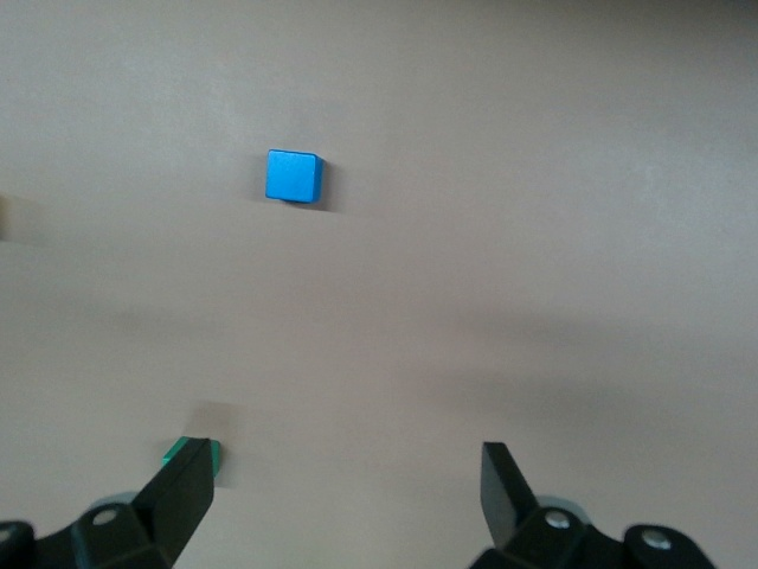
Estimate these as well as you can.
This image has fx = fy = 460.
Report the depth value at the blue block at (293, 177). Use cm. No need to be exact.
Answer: Maybe 47 centimeters.
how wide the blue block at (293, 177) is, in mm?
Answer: Maybe 54 millimeters.
